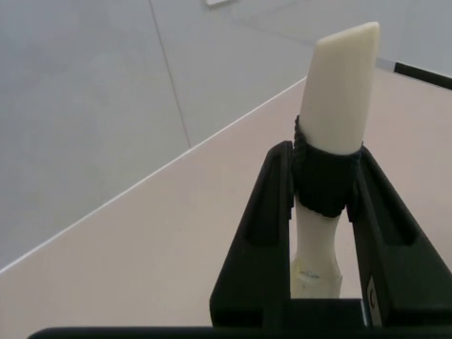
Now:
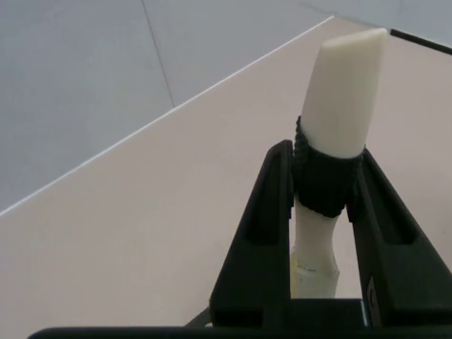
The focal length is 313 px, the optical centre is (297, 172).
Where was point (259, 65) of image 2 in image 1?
[269, 105]
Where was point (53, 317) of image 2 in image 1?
out of view
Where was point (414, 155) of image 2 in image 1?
[420, 190]
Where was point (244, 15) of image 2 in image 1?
[255, 62]
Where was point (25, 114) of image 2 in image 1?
[58, 162]
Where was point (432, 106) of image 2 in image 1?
[436, 141]
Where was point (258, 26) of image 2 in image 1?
[269, 71]
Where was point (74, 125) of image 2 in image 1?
[100, 170]
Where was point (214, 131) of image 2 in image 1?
[227, 170]
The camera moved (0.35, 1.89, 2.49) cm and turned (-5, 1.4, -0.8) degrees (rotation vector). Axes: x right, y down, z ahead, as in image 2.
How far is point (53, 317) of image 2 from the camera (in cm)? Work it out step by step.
In image 1: out of view, so can't triangulate
Depth ≈ 38.2 cm
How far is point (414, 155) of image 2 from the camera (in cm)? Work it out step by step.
In image 1: (420, 190)
Lens distortion: small
Without the rotation = (420, 190) rotated by (5, -1.4, 0.8) degrees = (411, 164)
Shift in y = 164 - 155 = 9 px, too small to triangulate
Depth ≈ 60.9 cm
